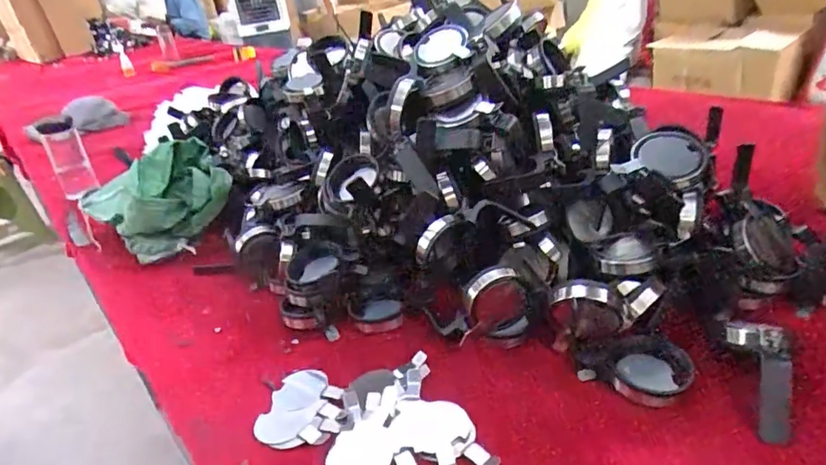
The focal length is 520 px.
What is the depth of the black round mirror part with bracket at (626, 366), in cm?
46.6
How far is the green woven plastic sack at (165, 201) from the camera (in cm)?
77.2
